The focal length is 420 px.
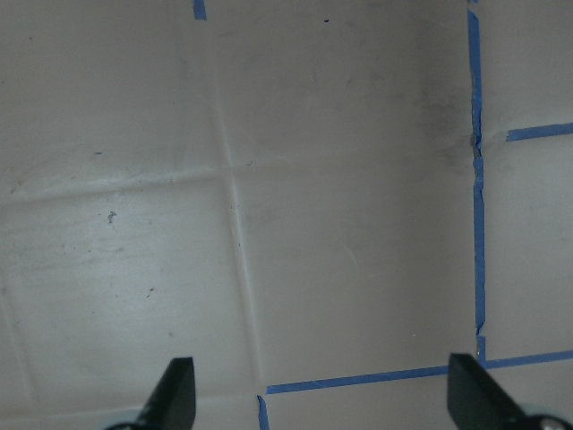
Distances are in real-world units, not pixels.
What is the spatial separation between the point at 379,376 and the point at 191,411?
349 millimetres

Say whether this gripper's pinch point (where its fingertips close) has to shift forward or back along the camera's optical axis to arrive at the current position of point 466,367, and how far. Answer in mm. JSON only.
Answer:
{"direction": "back", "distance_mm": 28}

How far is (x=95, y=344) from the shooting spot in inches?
17.21

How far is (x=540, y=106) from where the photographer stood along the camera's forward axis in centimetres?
38.2

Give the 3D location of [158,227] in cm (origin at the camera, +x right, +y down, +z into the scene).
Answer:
(-12.7, 1.3, 41.0)

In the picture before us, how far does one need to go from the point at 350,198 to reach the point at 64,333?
0.33 metres

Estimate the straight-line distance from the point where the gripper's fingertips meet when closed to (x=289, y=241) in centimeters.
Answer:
25.4

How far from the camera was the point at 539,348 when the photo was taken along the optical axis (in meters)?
0.44

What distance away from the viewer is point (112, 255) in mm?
417

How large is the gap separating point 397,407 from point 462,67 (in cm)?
35.5

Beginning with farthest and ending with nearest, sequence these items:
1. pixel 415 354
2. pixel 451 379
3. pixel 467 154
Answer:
1. pixel 415 354
2. pixel 467 154
3. pixel 451 379

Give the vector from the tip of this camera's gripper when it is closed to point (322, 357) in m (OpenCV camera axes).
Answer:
(0.024, 0.093, 0.279)

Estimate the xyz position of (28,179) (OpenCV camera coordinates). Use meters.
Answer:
(-0.249, -0.034, 0.398)

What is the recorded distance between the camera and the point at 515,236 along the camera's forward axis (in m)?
0.41

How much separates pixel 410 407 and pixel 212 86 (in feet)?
1.29

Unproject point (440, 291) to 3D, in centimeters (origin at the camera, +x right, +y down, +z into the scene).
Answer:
(15.4, 7.8, 42.2)

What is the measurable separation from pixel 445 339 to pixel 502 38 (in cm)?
29.6

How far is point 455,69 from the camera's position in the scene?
0.37 meters

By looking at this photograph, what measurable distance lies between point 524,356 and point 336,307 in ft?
0.69

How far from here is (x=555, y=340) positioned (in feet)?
1.43

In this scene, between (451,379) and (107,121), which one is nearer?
(451,379)

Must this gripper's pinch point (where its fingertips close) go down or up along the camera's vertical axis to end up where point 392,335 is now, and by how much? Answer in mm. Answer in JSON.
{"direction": "down", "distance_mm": 68}

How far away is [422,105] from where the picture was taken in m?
0.38

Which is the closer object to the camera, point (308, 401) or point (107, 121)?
point (107, 121)

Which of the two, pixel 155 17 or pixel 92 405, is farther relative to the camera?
pixel 92 405

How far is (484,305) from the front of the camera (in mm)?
426

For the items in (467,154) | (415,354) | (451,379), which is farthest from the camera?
(415,354)
